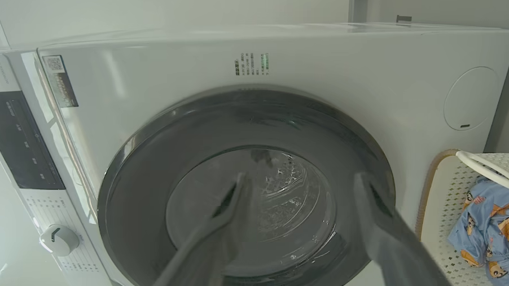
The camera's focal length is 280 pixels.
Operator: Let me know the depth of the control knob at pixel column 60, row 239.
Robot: 0.433 metres
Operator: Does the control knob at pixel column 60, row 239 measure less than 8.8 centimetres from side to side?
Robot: yes
